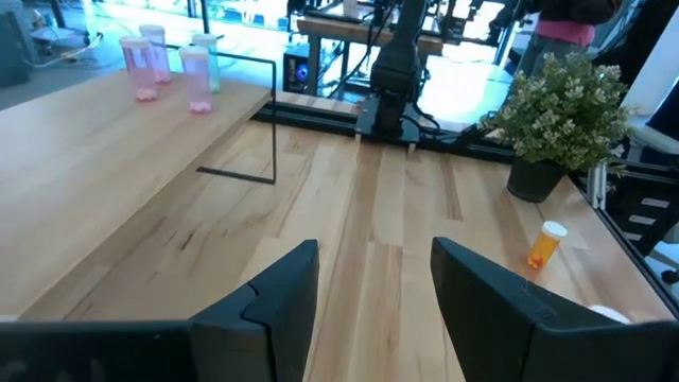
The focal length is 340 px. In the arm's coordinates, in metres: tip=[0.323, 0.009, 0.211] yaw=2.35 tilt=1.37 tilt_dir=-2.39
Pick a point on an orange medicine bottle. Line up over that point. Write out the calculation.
Orange medicine bottle: pixel (553, 232)
Going straight down, the gripper lands: below the image
Offset right in the image ≈ 0.260 m
Offset up in the image ≈ 0.238 m
Image right, in the arm's axes = (cos(yaw), sin(yaw)) = (cos(2.35), sin(2.35)) = (-0.703, 0.711)
Image up, in the arm's axes = (-sin(yaw), cos(yaw)) = (-0.711, -0.703)
Move = offset right × image right + offset up × image up = 0.260 × (-0.703, 0.711) + 0.238 × (-0.711, -0.703) = (-0.352, 0.018) m
Goal = tip + move = (0.323, 0.009) + (-0.352, 0.018) = (-0.029, 0.027) m
Distance to move = √((-0.352)² + 0.018²) = 0.352 m
Lined up to begin with (within 0.02 m)? 0.352 ≥ 0.02, so no
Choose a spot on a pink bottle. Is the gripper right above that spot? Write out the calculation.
Pink bottle: pixel (135, 44)
Going straight down, the gripper lands: below the image
Offset right in the image ≈ -0.217 m
Offset up in the image ≈ 0.279 m
Image right, in the arm's axes = (cos(yaw), sin(yaw)) = (cos(2.35), sin(2.35)) = (-0.703, 0.711)
Image up, in the arm's axes = (-sin(yaw), cos(yaw)) = (-0.711, -0.703)
Move = offset right × image right + offset up × image up = -0.217 × (-0.703, 0.711) + 0.279 × (-0.711, -0.703) = (-0.046, -0.350) m
Goal = tip + move = (0.323, 0.009) + (-0.046, -0.350) = (0.277, -0.341) m
Distance to move = √((-0.046)² + (-0.350)²) = 0.353 m
Lined up (within 0.02 m)? 0.353 ≥ 0.02, so no
